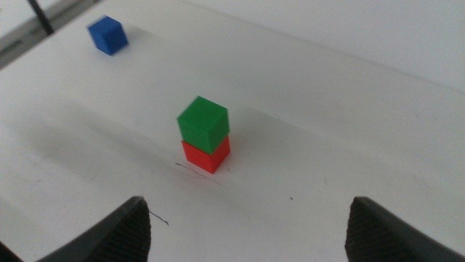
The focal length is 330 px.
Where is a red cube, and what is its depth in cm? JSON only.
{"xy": [208, 157], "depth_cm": 45.5}
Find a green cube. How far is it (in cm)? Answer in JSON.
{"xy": [204, 124], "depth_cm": 40.4}
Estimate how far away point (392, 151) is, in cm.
51.6
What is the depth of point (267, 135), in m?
0.538
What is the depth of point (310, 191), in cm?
47.7
